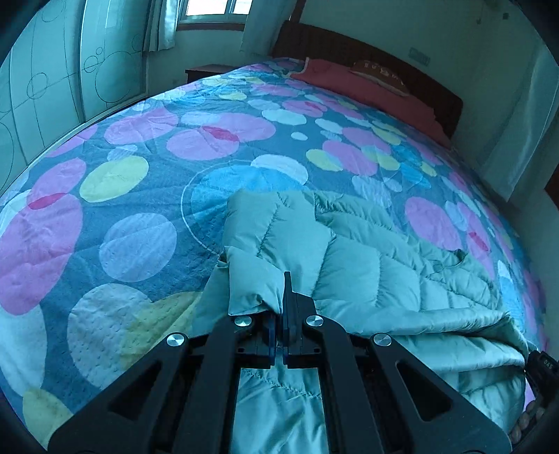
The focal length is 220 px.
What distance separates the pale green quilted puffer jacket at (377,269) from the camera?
6.7 inches

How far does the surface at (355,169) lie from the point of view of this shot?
14.4 inches

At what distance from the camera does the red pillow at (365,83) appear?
35.7 inches

